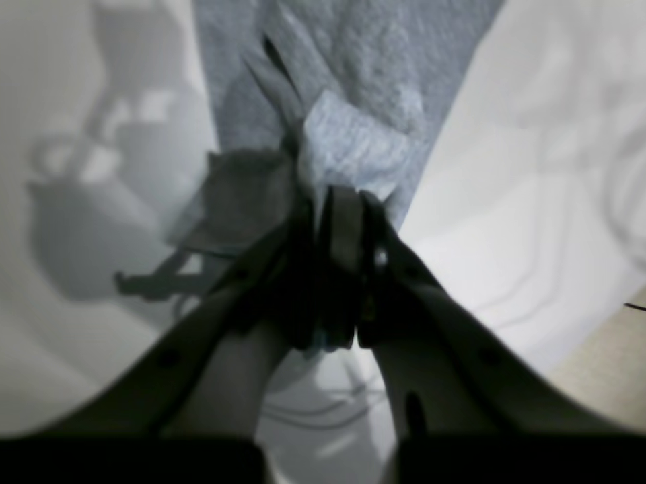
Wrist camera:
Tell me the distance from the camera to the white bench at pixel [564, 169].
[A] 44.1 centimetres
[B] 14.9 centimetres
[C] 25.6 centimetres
C

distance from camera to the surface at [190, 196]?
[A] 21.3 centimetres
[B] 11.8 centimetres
A

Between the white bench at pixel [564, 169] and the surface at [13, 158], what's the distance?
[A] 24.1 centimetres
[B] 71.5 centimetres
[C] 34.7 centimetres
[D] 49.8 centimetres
C

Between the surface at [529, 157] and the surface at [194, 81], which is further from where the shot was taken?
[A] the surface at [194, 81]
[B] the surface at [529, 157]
B

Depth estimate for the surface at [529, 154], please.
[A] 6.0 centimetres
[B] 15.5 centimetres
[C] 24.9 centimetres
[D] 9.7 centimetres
C

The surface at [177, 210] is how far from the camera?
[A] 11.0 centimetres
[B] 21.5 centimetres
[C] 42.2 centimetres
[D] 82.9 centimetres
B

